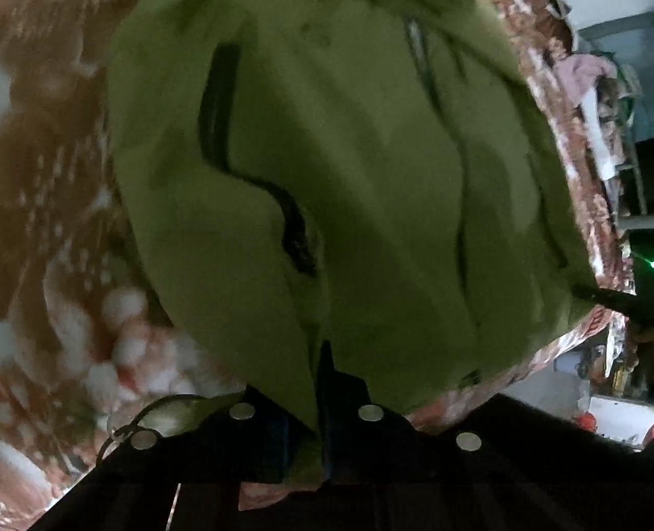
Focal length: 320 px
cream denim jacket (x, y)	not in the image
estimated depth of the large olive-green jacket seen at <351, 140> (centimetres)	22.7
Euclidean distance the spot at <136, 34> to the spot at <298, 261> (centimetres)	19.4
distance camera to the spot at <355, 159> (centimetres)	22.5
